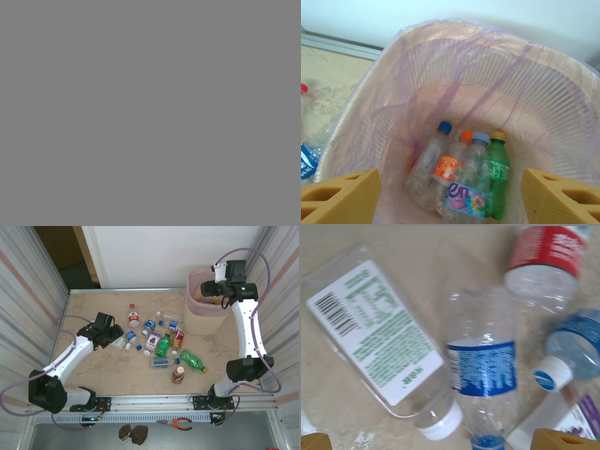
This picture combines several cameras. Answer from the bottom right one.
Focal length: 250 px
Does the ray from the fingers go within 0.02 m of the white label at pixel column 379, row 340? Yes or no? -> No
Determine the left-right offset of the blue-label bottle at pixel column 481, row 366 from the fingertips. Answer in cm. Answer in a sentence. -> The left-right offset of the blue-label bottle at pixel column 481, row 366 with respect to the end effector is 4.1 cm right.
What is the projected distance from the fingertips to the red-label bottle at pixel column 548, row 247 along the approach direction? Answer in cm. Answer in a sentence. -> Depth-wise, along the approach, the red-label bottle at pixel column 548, row 247 lies in front of the fingers by 15.4 cm.
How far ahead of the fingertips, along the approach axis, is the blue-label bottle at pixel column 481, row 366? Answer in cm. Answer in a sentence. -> The fingertips would draw level with the blue-label bottle at pixel column 481, row 366 after a forward move of 10.2 cm.
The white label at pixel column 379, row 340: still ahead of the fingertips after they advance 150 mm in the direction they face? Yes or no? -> No
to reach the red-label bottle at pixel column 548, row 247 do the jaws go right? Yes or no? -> Yes
